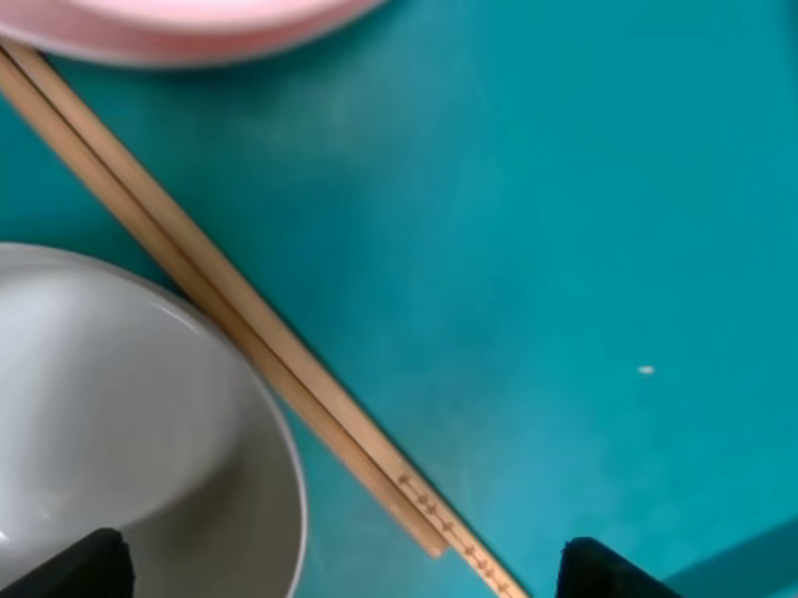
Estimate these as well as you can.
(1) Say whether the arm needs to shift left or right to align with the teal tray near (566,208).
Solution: right
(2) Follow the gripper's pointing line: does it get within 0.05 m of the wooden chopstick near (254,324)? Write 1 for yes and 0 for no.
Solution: 1
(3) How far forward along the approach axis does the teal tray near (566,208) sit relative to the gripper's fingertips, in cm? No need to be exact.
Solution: around 10 cm
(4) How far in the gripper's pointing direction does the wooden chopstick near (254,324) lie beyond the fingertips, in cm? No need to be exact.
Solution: around 9 cm
